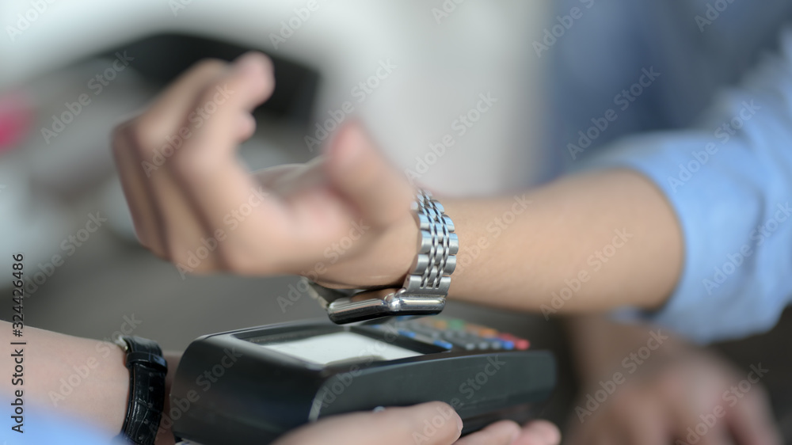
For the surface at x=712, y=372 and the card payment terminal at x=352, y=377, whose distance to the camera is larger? The surface at x=712, y=372, I'd say.
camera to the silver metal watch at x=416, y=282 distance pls Estimated at 38.2 centimeters.
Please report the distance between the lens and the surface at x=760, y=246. 54.4 centimeters from the camera.
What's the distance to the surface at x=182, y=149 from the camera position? 30.0 centimeters.
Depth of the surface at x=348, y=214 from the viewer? That's 32.4 centimeters.
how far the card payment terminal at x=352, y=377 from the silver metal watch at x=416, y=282 6.0 centimeters or so.
